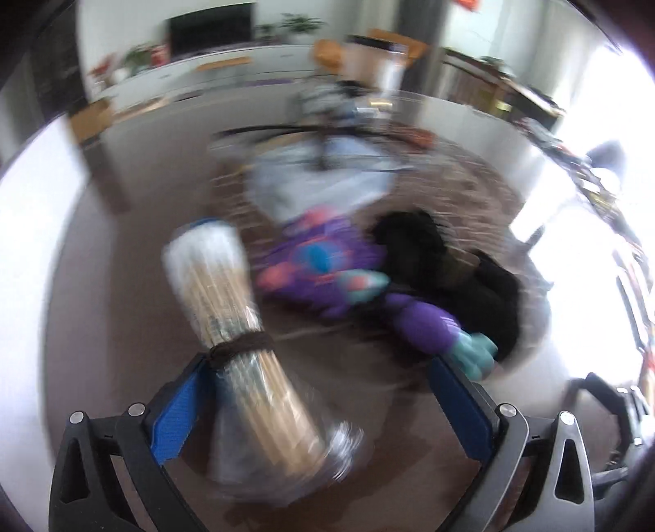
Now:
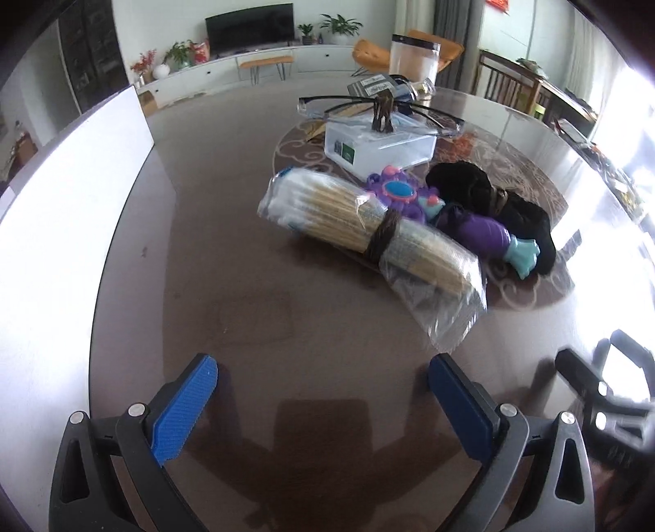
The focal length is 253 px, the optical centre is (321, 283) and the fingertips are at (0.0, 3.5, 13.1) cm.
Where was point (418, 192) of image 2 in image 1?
[347, 259]
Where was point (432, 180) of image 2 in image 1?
[376, 233]
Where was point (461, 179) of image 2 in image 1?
[410, 238]
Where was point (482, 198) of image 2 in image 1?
[434, 263]
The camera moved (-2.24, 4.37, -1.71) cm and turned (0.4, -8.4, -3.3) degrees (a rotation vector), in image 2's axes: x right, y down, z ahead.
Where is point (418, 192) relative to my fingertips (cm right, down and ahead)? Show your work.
Match in image 1: (347, 259)
Lens distortion: too large to triangulate
Estimated depth ≈ 14.5 cm
Right of the camera ≈ 6.1 cm
Down from the camera ≈ -5.8 cm
From the fingertips = (right, down, depth) − fingertips = (6.1, -5.8, 14.5) − (0.0, 3.5, 13.1) = (6.1, -9.3, 1.4) cm
Between the fingers? no
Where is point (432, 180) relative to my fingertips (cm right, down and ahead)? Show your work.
Match in image 1: (376, 233)
Lens distortion: too large to triangulate
Estimated depth ≈ 15.3 cm
Right of the camera ≈ 7.7 cm
Down from the camera ≈ -7.2 cm
From the fingertips = (right, down, depth) − fingertips = (7.7, -7.2, 15.3) − (0.0, 3.5, 13.1) = (7.7, -10.7, 2.2) cm
Between the fingers? no
